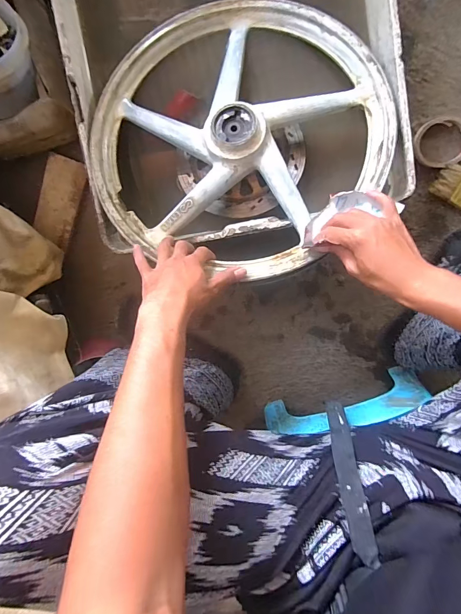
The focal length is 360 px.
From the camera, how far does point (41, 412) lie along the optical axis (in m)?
0.339

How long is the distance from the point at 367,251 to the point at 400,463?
24.4cm

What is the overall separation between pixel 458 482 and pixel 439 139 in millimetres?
517

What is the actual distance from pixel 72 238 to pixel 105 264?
7.8 cm

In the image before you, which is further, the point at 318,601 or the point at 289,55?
the point at 289,55

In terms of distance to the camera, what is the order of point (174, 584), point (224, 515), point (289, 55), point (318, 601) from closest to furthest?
point (174, 584), point (224, 515), point (318, 601), point (289, 55)

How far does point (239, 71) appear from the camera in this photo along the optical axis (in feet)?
1.734

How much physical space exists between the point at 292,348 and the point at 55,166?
22.59 inches

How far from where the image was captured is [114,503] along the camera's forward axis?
0.245 meters

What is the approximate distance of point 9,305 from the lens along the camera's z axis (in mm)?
532

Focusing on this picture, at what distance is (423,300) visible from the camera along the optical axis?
37.3 centimetres

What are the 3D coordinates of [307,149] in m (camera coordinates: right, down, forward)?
(0.126, -0.258, 0.564)

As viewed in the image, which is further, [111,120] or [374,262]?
[111,120]

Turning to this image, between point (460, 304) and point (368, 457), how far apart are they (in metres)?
0.213

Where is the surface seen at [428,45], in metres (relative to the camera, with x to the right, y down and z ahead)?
(0.326, -0.433, 0.561)

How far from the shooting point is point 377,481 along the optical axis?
41.1cm

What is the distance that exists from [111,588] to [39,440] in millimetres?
123

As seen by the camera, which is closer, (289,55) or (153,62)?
(153,62)

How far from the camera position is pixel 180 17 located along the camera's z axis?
0.527m

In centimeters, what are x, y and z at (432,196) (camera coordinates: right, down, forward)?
(35.0, -19.4, 61.2)

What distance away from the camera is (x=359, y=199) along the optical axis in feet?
1.549

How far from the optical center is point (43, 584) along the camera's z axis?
25.6 centimetres

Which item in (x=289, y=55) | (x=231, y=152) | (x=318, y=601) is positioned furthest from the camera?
(x=289, y=55)
